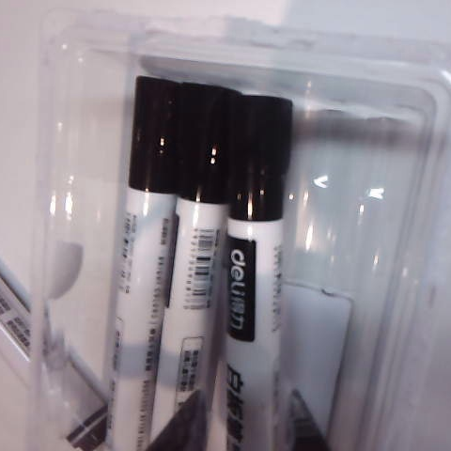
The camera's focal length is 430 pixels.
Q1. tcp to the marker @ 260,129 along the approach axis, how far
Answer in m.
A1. Something like 0.038 meters.

